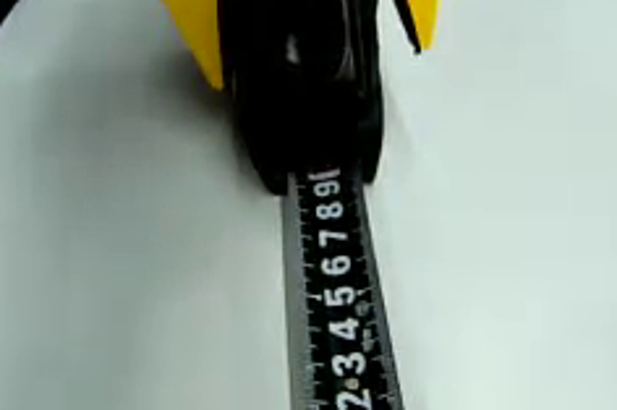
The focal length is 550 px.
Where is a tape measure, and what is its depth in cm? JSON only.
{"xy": [349, 408], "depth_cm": 12.2}
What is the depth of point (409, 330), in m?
0.147
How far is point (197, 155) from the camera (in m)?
0.200
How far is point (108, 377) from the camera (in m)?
0.139
